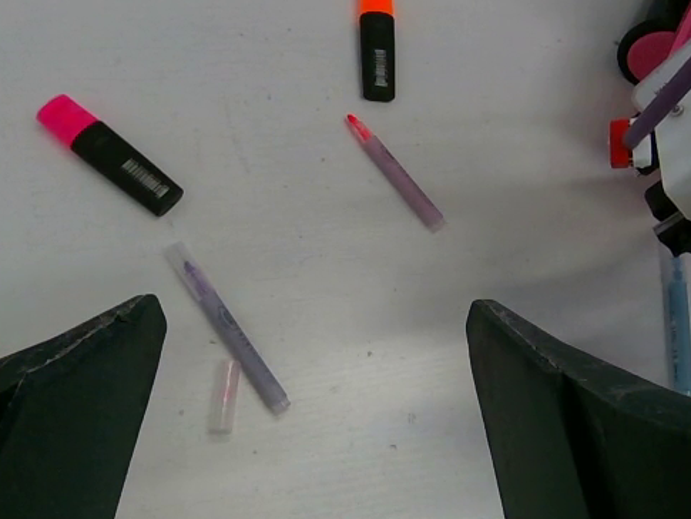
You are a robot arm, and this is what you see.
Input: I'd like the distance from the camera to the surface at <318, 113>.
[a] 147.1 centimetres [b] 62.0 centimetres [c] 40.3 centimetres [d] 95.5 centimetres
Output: c
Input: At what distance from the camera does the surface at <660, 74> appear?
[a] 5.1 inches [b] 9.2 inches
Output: b
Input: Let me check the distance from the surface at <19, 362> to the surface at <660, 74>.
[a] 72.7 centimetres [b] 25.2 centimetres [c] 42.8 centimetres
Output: b
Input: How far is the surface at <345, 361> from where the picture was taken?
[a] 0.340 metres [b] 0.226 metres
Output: a
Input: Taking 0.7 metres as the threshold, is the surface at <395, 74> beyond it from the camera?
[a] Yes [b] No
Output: b
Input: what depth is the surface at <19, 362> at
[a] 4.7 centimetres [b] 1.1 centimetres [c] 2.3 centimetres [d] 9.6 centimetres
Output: d
